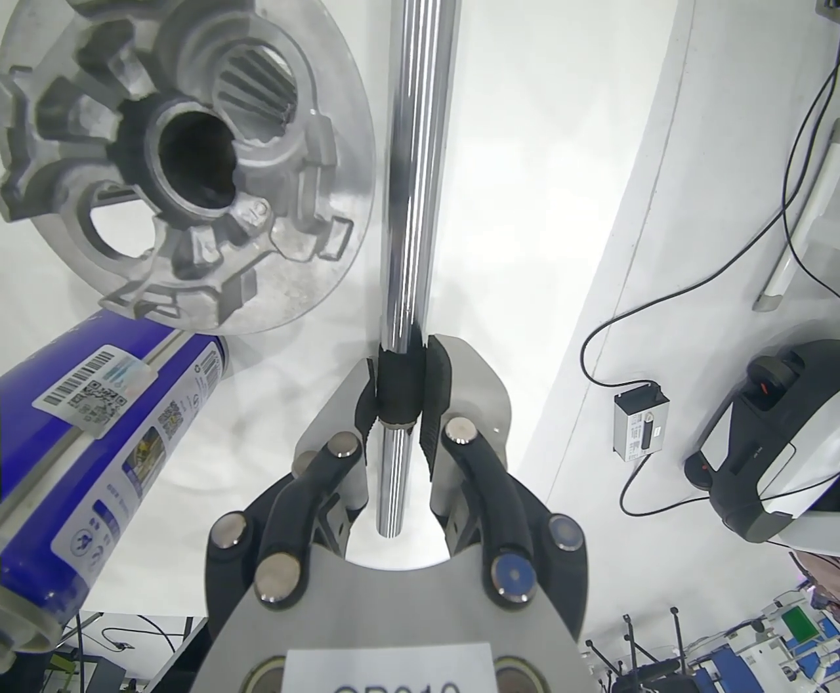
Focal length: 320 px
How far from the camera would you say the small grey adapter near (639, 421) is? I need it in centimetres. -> 86.1 cm
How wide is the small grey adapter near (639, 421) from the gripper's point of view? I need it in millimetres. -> 144 mm
